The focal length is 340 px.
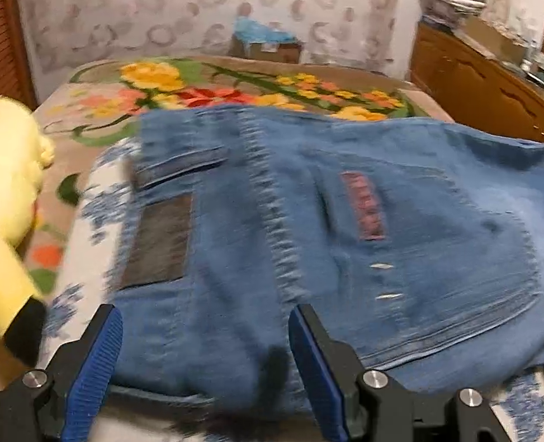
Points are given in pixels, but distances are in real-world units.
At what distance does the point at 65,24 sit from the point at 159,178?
1877mm

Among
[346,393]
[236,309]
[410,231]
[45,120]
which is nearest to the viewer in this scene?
[346,393]

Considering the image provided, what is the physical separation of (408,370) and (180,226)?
13.7 centimetres

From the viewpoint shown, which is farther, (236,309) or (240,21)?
(240,21)

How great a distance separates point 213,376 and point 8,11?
3.467ft

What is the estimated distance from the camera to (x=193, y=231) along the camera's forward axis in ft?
0.588

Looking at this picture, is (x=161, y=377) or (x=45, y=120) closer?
(x=161, y=377)

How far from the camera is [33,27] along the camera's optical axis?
4.444 feet

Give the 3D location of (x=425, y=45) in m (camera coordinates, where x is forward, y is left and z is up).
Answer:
(1.787, -0.990, 1.055)

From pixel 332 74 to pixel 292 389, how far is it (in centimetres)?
132.6

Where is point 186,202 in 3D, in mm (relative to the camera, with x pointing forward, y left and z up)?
(196, 49, 11)

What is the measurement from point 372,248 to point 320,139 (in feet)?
0.311

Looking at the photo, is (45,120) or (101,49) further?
(101,49)

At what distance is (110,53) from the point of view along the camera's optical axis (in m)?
1.598

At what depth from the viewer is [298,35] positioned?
175.2 cm

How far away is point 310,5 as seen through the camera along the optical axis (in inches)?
64.69

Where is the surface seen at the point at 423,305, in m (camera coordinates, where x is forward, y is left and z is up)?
(0.153, -0.075, -0.039)

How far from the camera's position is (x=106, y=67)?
0.979m

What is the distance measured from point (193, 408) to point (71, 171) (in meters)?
0.543

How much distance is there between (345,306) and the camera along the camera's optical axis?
6.01 inches

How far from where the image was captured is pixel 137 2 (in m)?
1.442

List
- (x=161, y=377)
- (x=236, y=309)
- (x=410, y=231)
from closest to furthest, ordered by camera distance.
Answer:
(x=161, y=377), (x=236, y=309), (x=410, y=231)

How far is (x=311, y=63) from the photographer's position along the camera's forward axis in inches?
73.51
